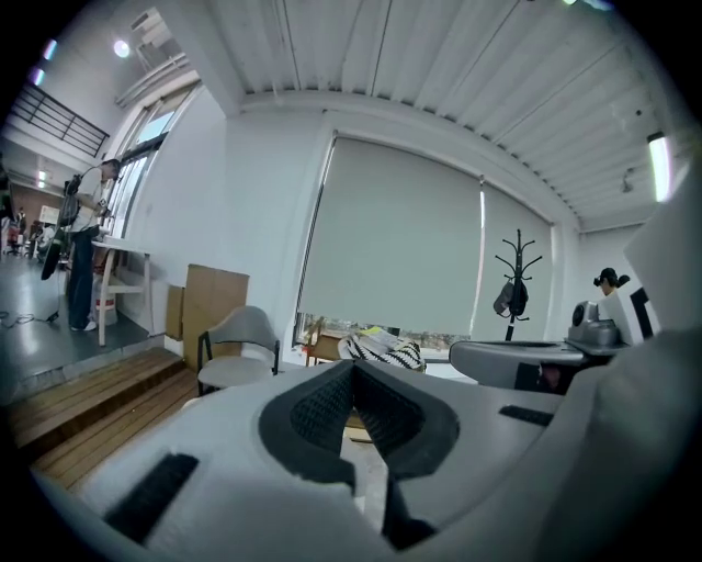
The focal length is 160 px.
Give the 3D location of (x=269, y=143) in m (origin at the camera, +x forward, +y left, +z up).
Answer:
(1.150, 0.740, 1.243)

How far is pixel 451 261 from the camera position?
55.75 inches

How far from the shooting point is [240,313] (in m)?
1.066

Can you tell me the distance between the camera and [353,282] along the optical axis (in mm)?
1380

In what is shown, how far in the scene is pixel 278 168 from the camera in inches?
45.68

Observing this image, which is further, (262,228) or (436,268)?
(436,268)

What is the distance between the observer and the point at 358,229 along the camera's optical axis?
1382mm

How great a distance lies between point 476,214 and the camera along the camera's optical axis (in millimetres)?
1437

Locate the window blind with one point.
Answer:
[395, 236]

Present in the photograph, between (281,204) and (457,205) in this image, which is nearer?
(281,204)

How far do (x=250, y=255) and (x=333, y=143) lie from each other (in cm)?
133.7

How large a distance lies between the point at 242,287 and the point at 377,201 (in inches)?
52.42

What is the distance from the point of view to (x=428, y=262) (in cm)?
140.5

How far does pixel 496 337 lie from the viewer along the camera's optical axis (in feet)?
4.718

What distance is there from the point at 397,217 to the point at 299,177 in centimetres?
89.7

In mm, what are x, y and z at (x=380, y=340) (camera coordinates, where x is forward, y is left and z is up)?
(895, -163, -342)

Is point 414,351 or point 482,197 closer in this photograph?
point 414,351

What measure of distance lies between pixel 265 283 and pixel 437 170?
1.935 metres
